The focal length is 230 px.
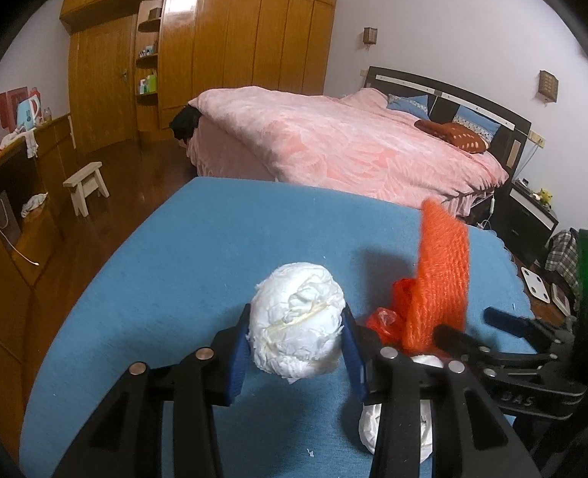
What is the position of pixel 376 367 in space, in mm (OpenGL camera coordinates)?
(29, -45, -70)

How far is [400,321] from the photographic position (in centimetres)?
16.3

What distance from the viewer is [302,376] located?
3.66 inches

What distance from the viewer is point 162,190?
1.378 m

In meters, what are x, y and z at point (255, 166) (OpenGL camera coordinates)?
(-0.103, 0.195, -0.605)

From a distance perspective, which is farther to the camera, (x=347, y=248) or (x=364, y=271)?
(x=347, y=248)

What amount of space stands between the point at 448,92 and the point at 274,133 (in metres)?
2.171

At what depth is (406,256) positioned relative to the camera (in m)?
0.267

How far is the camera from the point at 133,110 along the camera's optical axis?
2141 mm

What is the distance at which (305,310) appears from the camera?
9.8 cm

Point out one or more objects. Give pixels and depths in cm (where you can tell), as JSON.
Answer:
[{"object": "small wooden stool", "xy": [87, 184]}, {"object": "pink cover", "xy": [334, 142], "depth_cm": 51.8}, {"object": "blue-covered table", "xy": [182, 256], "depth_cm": 22.9}, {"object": "net", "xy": [441, 279]}, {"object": "white crumpled paper ball", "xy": [296, 332], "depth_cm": 9.2}, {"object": "wooden sideboard", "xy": [26, 187]}]

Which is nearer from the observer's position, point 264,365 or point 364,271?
point 264,365

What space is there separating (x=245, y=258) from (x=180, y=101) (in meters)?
2.802

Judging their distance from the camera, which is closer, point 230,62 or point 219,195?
point 219,195

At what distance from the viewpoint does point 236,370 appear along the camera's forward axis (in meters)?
0.073

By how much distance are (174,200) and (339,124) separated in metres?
0.481

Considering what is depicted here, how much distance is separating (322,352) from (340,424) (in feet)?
0.265

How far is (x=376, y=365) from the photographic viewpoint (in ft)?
0.230
